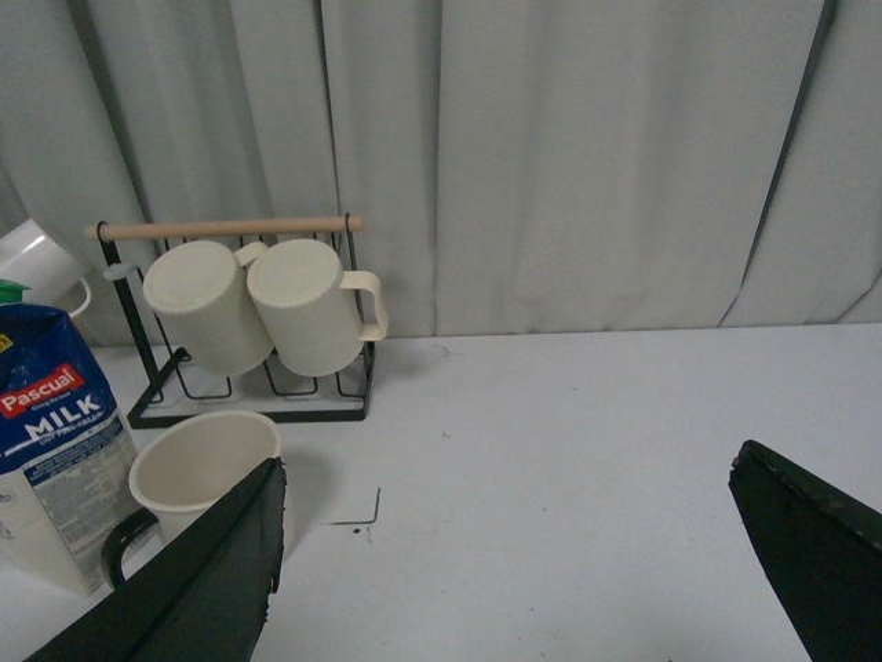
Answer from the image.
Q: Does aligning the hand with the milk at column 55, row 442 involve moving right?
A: no
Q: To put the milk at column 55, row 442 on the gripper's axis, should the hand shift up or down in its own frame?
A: down
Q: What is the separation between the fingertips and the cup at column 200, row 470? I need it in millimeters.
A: 364
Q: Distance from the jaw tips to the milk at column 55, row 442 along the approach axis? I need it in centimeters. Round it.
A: 17
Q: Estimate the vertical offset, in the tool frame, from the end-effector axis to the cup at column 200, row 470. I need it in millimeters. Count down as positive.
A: 218
